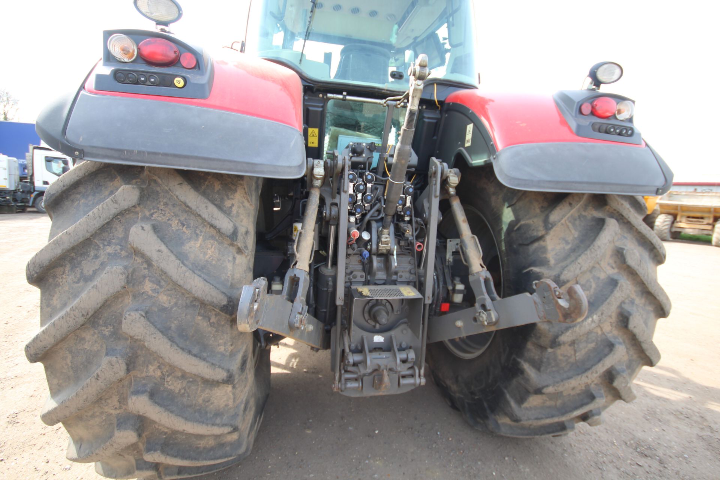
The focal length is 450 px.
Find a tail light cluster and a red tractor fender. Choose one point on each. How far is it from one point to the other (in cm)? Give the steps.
Tail light cluster: pixel (150, 52), depth ≈ 136.3 cm
Red tractor fender: pixel (185, 116), depth ≈ 133.9 cm
Offset across the image ≈ 23.5 cm
Depth offset = 136.3 - 133.9 = 2.4 cm
Distance = √(offset across the image² + depth offset²) = √(23.5² + 2.4²) = 23.6 cm
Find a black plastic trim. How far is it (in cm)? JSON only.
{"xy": [173, 136], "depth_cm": 130.2}
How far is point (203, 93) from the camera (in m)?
1.392
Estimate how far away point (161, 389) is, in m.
1.335
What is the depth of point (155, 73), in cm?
137.2
